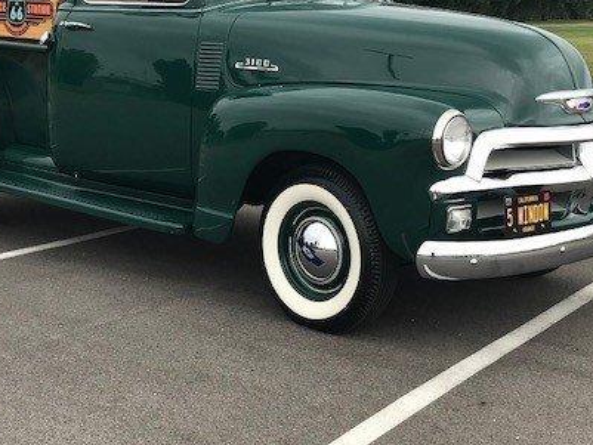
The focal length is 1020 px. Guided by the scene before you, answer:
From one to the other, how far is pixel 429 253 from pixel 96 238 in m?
3.05

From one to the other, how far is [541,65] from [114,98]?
2.30 meters

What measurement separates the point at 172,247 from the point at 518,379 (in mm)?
2823

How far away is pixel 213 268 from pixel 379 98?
76.2 inches

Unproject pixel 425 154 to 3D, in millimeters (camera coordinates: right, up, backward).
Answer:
(542, 287, -4280)

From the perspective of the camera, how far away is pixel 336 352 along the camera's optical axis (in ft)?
15.0

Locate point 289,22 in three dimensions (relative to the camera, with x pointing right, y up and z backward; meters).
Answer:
(-0.04, 0.99, -4.99)

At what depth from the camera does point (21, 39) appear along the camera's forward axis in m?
6.10

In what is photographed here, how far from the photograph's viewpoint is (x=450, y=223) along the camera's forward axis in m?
4.30

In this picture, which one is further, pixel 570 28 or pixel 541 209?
pixel 570 28

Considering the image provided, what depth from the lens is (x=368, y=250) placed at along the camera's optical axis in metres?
4.53

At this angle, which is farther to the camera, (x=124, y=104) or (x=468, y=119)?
(x=124, y=104)

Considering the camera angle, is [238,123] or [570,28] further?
[570,28]

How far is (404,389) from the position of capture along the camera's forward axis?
4.17 meters

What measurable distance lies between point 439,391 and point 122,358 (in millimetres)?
1379

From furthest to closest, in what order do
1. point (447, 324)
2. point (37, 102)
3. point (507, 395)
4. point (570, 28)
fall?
point (570, 28) → point (37, 102) → point (447, 324) → point (507, 395)

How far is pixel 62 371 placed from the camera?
4.28 m

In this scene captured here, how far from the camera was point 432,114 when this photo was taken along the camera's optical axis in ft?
14.1

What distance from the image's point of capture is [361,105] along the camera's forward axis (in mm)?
4477

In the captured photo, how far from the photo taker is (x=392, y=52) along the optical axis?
4707 millimetres

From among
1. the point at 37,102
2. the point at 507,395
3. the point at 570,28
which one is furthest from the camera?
the point at 570,28

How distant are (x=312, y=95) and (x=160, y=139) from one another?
1115mm

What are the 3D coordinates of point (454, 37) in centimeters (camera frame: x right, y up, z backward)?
(73, 85, -468)
